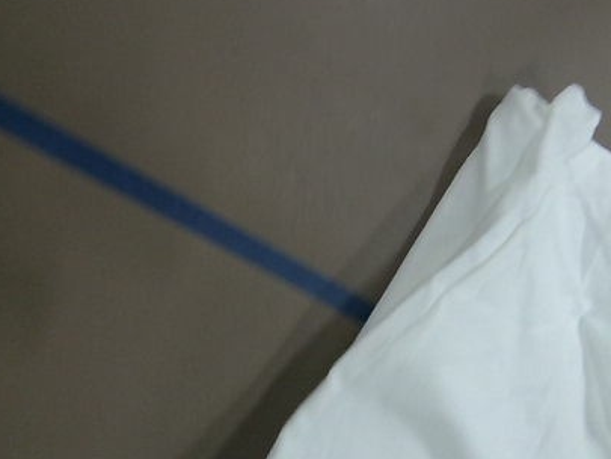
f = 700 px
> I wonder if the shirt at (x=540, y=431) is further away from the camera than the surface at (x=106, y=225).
Yes.
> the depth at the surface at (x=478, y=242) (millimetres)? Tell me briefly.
Roughly 298 mm.
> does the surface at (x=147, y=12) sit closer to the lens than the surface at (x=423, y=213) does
Yes.
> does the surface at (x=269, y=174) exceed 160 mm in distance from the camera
Yes.
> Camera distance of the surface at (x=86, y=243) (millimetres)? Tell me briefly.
About 225 mm.
